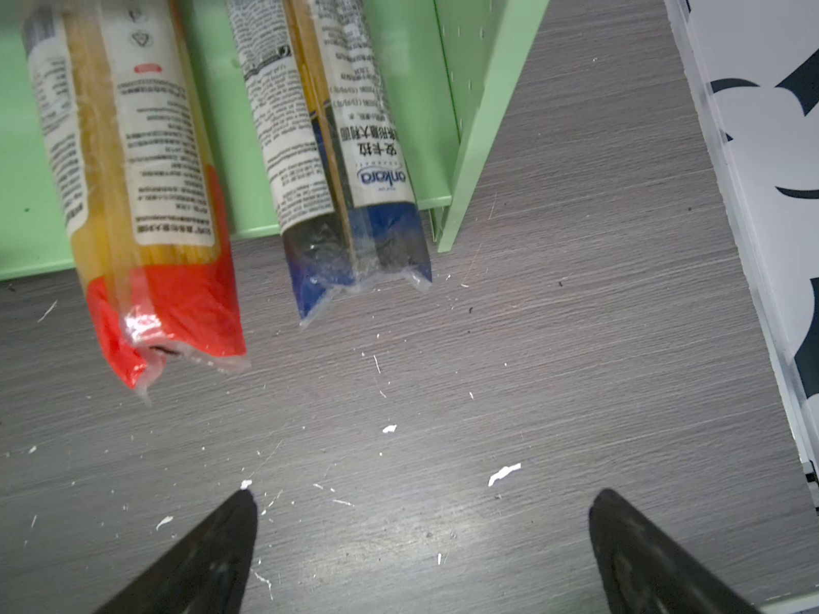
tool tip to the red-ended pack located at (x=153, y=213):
7 inches
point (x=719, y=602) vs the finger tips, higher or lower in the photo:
lower
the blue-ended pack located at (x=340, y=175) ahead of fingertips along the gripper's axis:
5 inches
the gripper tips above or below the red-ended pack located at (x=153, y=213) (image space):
below
